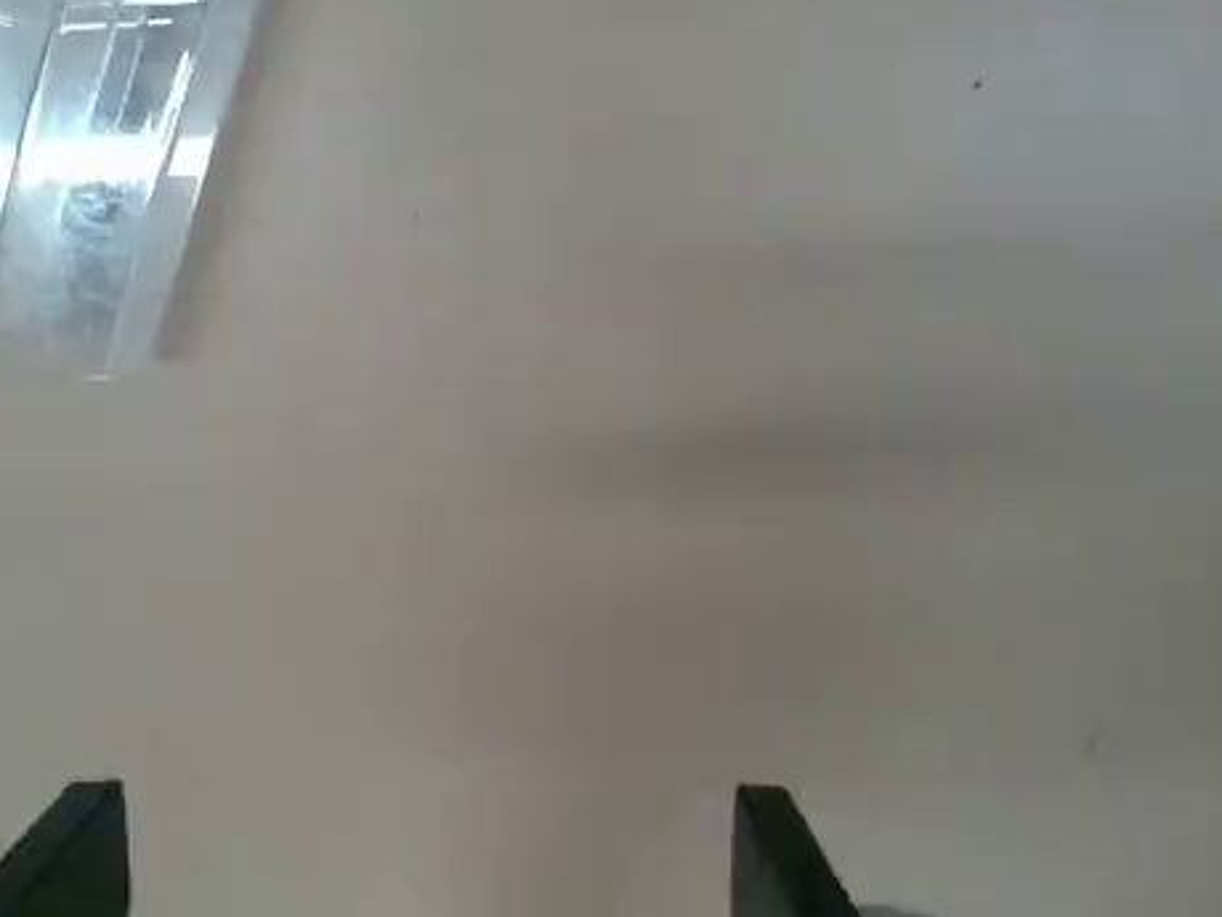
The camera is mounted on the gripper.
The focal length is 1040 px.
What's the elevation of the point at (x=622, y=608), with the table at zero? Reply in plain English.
Its height is 0.0 inches.
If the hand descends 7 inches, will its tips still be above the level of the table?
Yes.
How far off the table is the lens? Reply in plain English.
The camera is at 22.2 inches.
